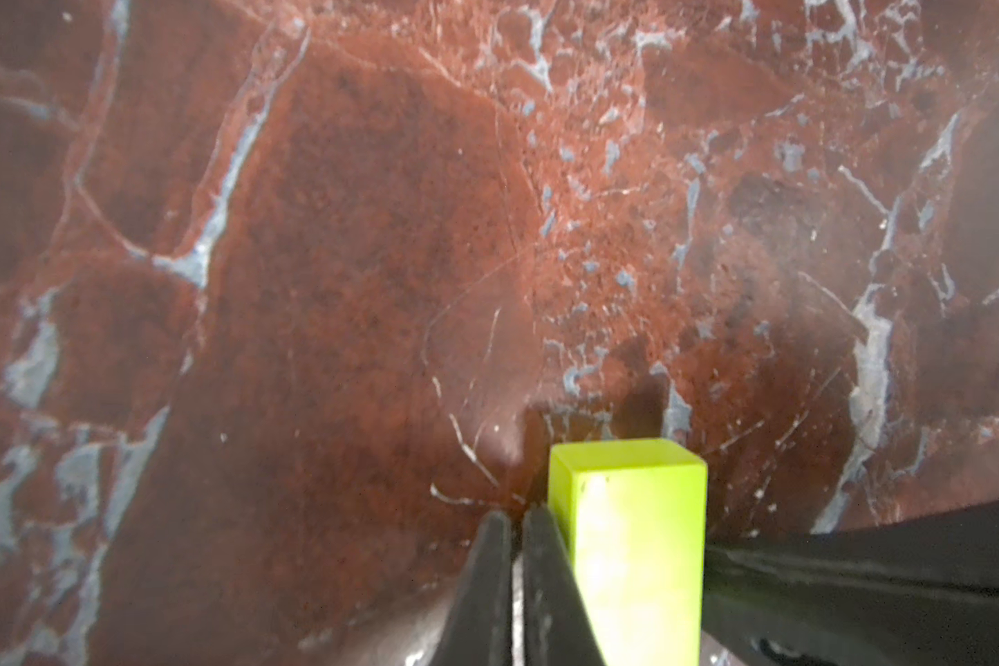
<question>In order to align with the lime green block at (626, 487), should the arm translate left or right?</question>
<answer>Right.</answer>
